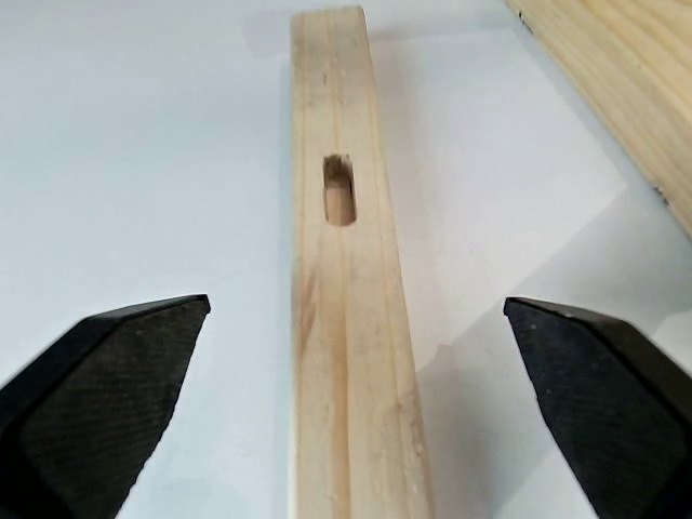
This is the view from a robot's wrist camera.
Q: I wonder if point [266, 441] is further away from the camera than point [310, 32]. Reply YES or NO.
A: NO
Q: Calculate the distance from point [266, 441] to point [376, 167]. Answer in centimeters. No need to be exact.
A: 11cm
Q: Point [333, 371] and point [314, 66]: how much farther off is the second one in centimeters? No need to be exact.
A: 6cm
Q: How far is it from point [314, 66] over to point [310, 32] in centimeters? No need to be exact.
A: 3cm
